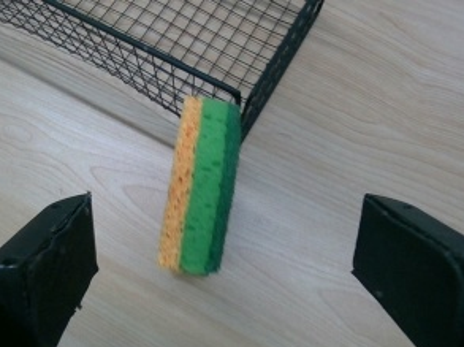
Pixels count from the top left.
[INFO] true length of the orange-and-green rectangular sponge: 8 cm
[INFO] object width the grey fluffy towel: no grey fluffy towel in view
